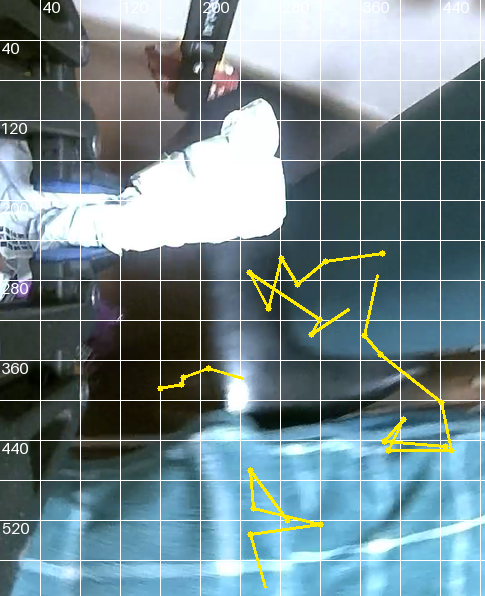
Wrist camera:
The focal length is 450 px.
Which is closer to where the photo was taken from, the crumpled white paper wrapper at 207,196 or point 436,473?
The crumpled white paper wrapper at 207,196 is closer.
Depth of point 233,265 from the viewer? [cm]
Looks like 45.4 centimeters.
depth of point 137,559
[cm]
Around 23.7 centimeters.
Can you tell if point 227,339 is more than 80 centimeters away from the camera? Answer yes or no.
no
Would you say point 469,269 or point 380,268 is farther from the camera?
The more distant is point 380,268.
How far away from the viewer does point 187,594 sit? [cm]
22.8 centimeters from the camera.
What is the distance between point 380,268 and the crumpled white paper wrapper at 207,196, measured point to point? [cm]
I'd say 25.1 centimeters.
